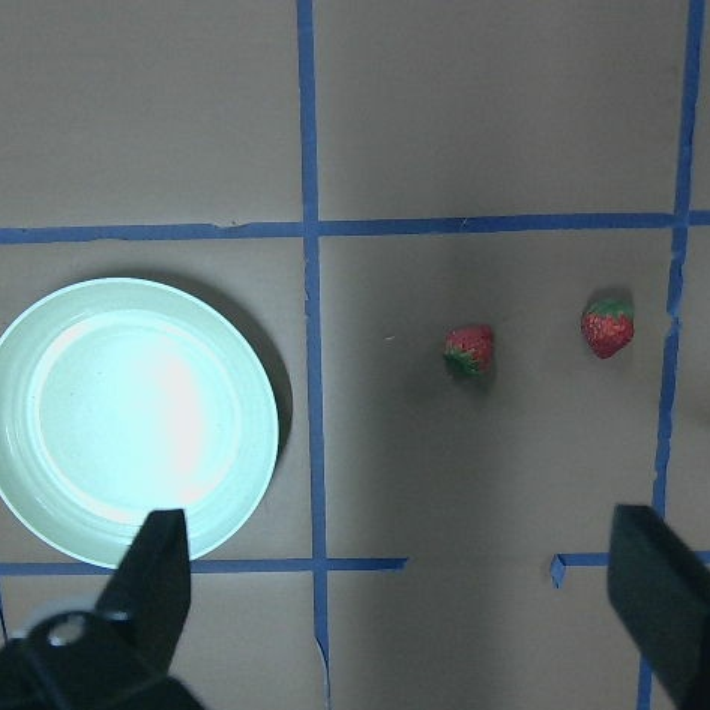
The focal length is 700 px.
Q: Dragging the strawberry at (x=607, y=321) to the left in the image: away from the centre or toward the centre?
A: toward the centre
Q: Going by the picture, should the plate at (x=126, y=401) be shifted right or left to make it more off-centre?
A: left
